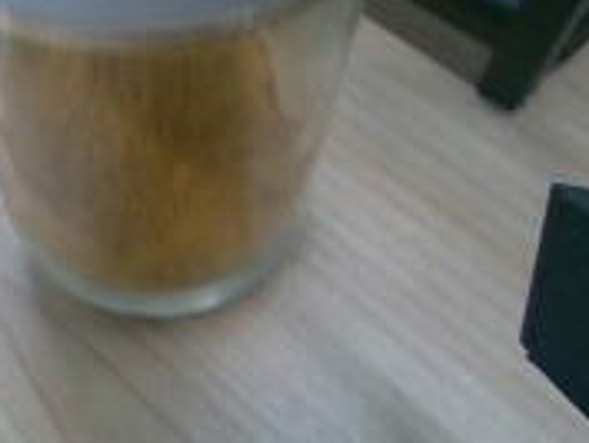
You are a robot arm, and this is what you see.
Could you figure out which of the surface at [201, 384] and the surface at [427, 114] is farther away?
surface at [427, 114]
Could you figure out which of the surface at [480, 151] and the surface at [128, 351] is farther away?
surface at [480, 151]
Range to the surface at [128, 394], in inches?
6
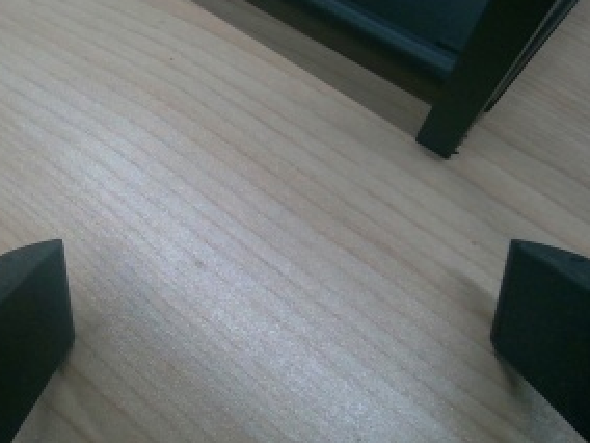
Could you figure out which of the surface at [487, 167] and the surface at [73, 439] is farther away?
surface at [487, 167]
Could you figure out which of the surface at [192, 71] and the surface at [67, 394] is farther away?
surface at [192, 71]
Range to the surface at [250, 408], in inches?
4
